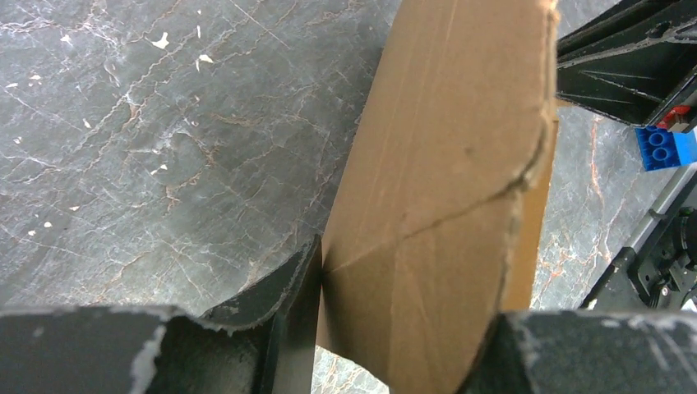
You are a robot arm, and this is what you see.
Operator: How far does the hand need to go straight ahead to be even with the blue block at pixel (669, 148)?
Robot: 0.19m in the pointing direction.
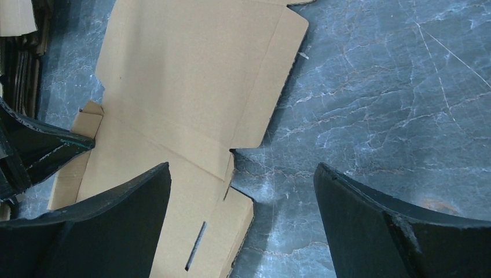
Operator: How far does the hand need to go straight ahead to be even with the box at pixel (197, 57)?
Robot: 0.13m in the pointing direction.
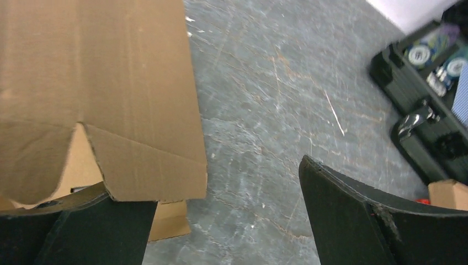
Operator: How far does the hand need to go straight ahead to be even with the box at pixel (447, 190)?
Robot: 0.04m in the pointing direction.
